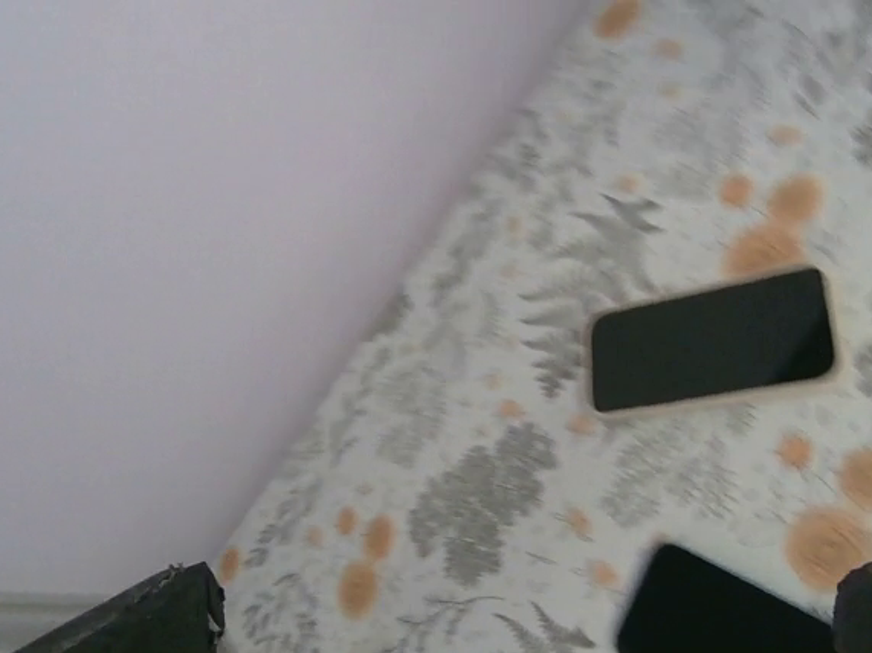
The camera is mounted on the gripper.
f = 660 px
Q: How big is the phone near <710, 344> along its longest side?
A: approximately 5.7 inches
